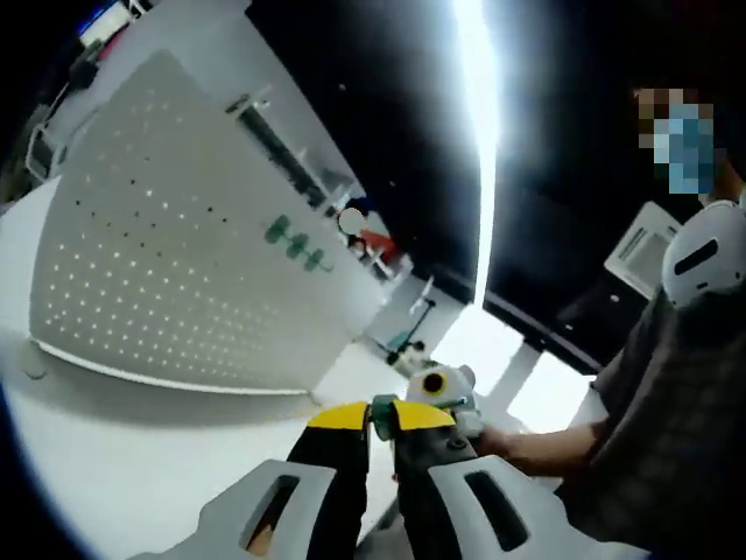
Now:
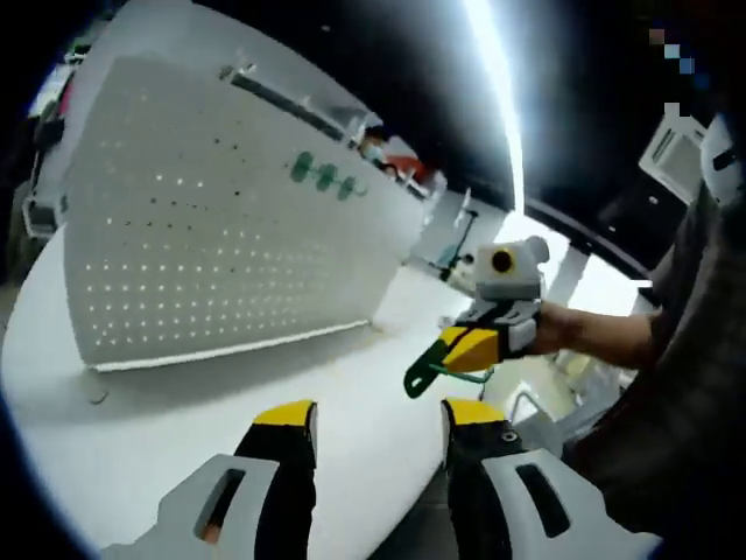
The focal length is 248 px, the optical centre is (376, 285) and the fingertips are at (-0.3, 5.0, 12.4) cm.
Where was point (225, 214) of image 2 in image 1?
[195, 253]
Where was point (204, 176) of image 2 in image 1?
[188, 209]
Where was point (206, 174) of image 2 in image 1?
[190, 208]
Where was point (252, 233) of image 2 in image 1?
[215, 281]
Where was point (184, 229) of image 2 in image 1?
[155, 253]
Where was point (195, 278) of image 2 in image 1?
[152, 303]
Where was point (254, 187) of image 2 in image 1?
[229, 237]
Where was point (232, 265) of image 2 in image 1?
[189, 304]
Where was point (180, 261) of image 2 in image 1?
[142, 283]
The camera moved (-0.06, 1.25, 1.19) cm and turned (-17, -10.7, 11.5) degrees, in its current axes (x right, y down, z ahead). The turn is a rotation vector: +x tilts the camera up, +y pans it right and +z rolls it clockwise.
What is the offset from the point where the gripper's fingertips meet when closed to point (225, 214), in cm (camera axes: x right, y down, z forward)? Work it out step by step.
Match in image 1: (195, 253)
Lens distortion: too large to triangulate
Depth: about 25.1 cm
Right of the camera: about -18.2 cm
Down from the camera: about -8.6 cm
Offset = (right, down, depth) - fingertips = (-18.2, -8.6, 25.1) - (-0.3, 5.0, 12.4) = (-17.9, -13.6, 12.7) cm
Would the fingertips close on that exact spot? no
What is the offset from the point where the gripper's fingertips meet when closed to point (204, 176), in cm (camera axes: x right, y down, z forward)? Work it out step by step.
Match in image 1: (188, 209)
Lens distortion: too large to triangulate
Depth: about 20.5 cm
Right of the camera: about -18.9 cm
Down from the camera: about -11.9 cm
Offset = (right, down, depth) - fingertips = (-18.9, -11.9, 20.5) - (-0.3, 5.0, 12.4) = (-18.6, -16.9, 8.1) cm
Would the fingertips close on that exact spot? no
